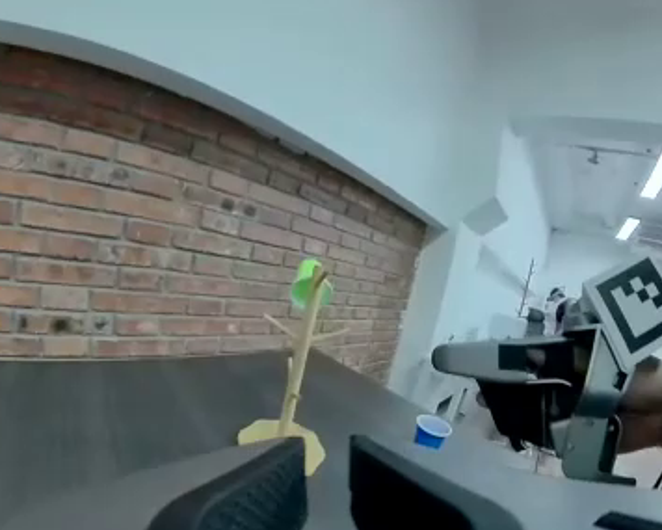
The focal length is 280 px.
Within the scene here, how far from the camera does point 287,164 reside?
90.5cm

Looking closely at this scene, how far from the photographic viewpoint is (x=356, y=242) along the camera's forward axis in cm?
120.5

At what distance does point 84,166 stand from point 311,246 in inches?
28.80

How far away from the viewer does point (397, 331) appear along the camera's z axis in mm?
1591

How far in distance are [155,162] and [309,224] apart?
537 mm

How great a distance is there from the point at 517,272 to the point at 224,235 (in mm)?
3448

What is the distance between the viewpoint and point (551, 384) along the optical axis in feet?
0.527

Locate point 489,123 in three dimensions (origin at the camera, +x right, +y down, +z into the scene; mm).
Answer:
(901, -828, 1432)

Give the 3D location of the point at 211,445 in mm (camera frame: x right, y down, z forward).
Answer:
(-215, 316, 414)

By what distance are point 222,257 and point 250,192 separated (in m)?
0.213

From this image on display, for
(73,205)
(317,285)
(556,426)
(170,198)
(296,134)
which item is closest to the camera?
(556,426)

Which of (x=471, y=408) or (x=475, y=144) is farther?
(x=471, y=408)

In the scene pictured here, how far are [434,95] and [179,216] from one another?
4.025 feet

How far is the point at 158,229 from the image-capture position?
0.659m

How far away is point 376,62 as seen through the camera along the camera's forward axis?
36.05 inches

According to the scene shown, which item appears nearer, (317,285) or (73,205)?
(317,285)

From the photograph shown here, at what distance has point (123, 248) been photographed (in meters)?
0.602

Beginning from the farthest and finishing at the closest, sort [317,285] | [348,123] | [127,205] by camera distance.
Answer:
1. [348,123]
2. [127,205]
3. [317,285]

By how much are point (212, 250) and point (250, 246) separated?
0.398ft

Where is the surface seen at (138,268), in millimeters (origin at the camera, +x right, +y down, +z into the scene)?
(-487, 0, 633)

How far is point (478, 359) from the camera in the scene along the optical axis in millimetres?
190

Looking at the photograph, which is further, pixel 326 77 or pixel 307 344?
pixel 326 77

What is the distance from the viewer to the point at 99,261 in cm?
56.4
